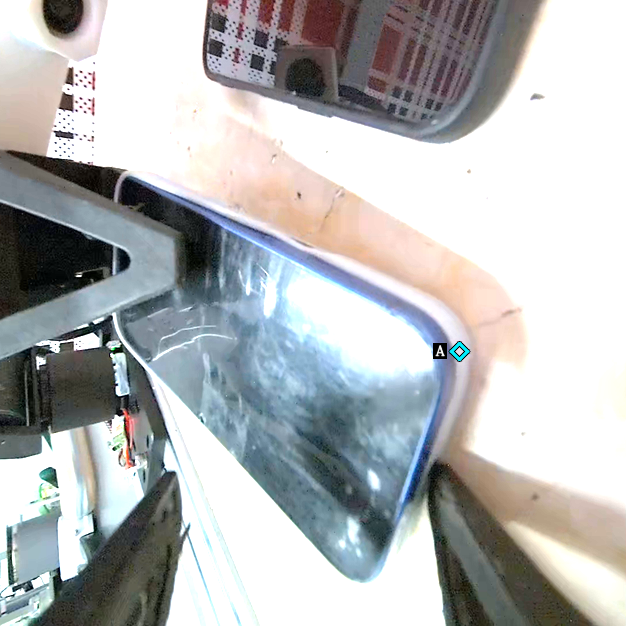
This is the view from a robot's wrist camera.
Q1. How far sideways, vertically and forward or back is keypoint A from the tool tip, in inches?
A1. 1.4 inches right; 1.4 inches up; 0.2 inches forward.

